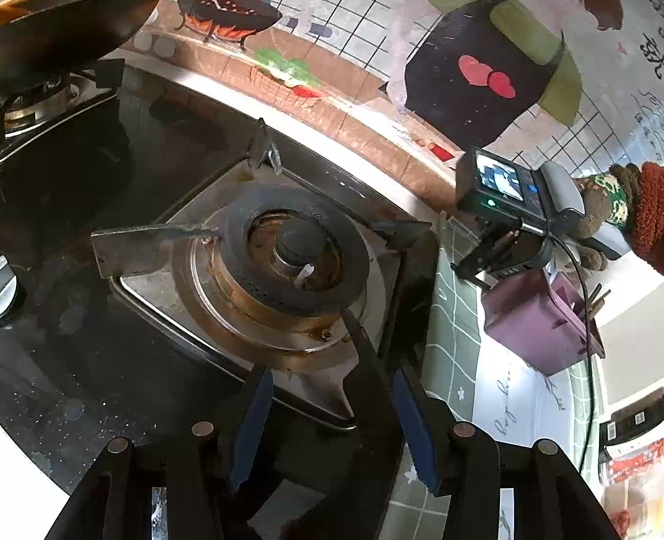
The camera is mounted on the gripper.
Report the depth value at the spot at 447,419. A rough figure will do. Write numbers in words.
seventy-eight millimetres

Which is nearest the camera out of the spot at 141,405 and the spot at 388,179?
the spot at 141,405

Tell me: the spot at 493,251 or the spot at 233,297, which is nearer the camera?
the spot at 233,297

